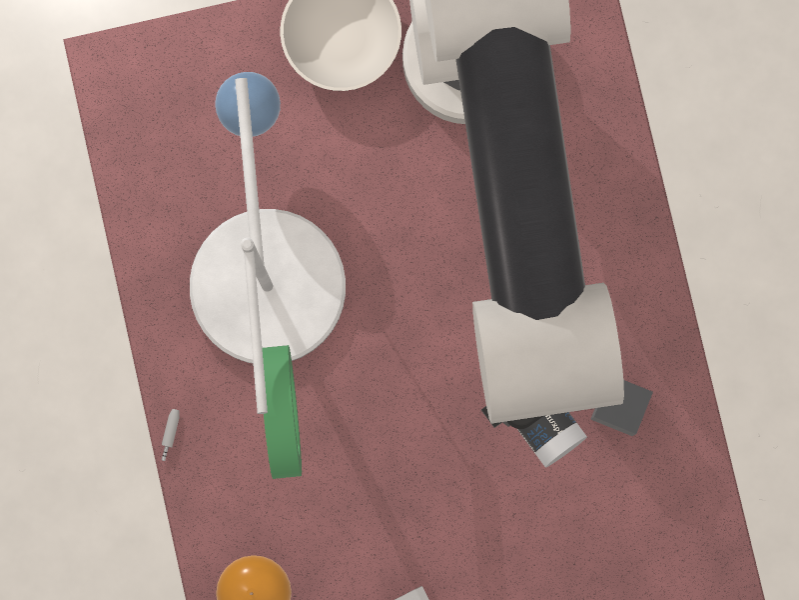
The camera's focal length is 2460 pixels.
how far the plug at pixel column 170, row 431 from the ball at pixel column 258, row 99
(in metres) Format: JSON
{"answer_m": 0.32}
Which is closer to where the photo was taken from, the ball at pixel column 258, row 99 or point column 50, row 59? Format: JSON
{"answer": "ball at pixel column 258, row 99"}
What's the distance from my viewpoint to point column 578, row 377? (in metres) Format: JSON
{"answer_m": 1.84}
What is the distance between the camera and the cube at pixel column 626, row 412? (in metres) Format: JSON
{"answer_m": 2.27}
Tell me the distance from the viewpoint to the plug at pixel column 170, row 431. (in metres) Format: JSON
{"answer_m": 2.30}
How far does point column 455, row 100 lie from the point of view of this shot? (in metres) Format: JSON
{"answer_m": 2.31}
